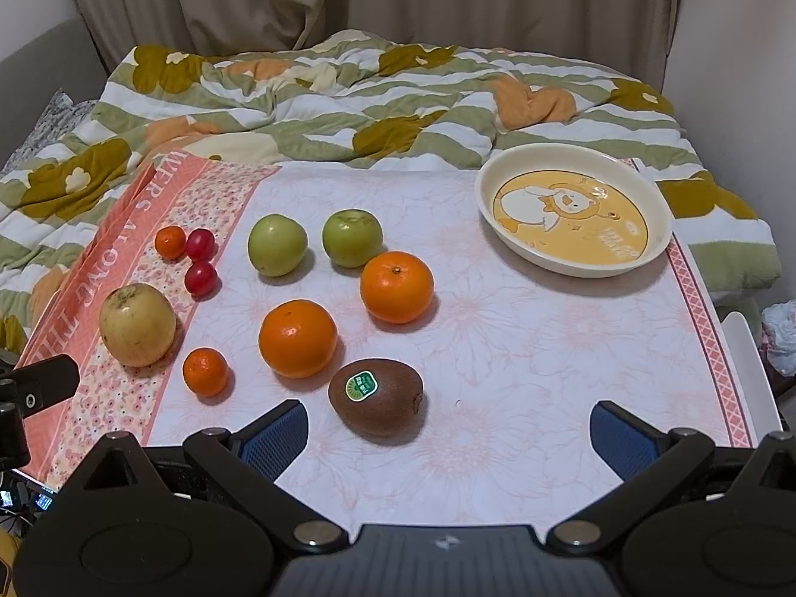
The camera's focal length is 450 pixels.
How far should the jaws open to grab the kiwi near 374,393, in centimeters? roughly 6.2 centimeters
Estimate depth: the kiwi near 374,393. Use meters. roughly 0.268 meters
